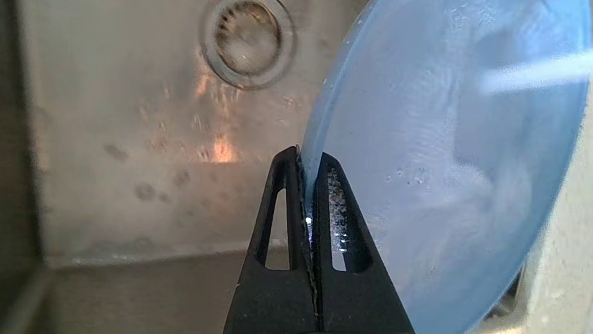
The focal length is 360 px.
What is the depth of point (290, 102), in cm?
46.4
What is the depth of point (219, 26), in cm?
41.6
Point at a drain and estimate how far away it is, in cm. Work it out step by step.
Position in the image: (246, 28)
Edges: (212, 2), (283, 73)
Span in pixels = √((283 - 212)² + (73 - 2)²) = 100 px
Physical span ≈ 11.5 cm
Distance from the camera = focal length · physical span / span in pixels = 360 · 11.5 / 100 = 41.4 cm
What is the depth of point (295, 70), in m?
0.458
